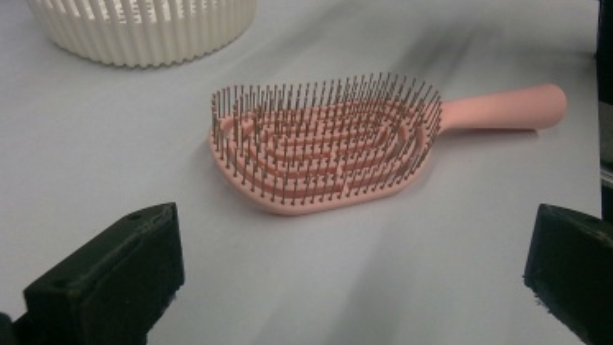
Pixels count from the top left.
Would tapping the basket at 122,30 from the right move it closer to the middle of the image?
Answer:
No
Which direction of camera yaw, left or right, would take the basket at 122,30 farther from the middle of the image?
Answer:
Right
